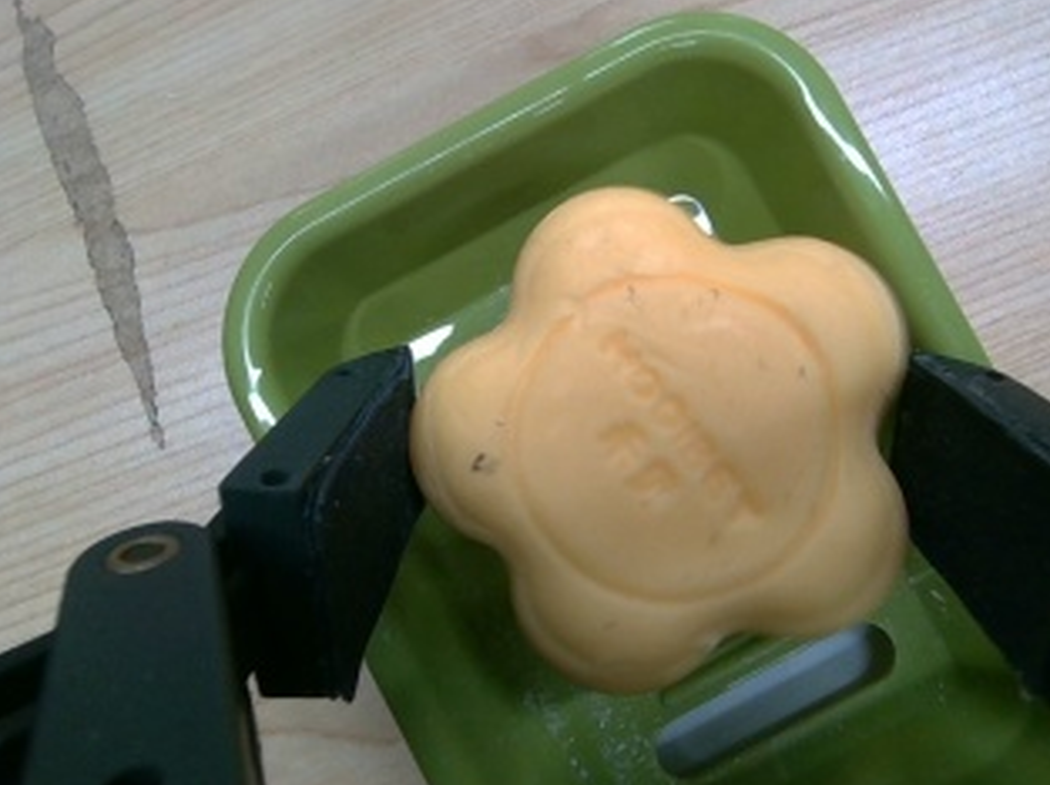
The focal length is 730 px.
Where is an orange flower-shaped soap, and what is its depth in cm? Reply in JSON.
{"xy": [662, 431], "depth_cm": 7.4}
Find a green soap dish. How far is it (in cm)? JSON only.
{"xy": [377, 273], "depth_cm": 11.7}
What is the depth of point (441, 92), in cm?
13.8
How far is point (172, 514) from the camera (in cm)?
13.5
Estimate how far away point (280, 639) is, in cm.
6.9
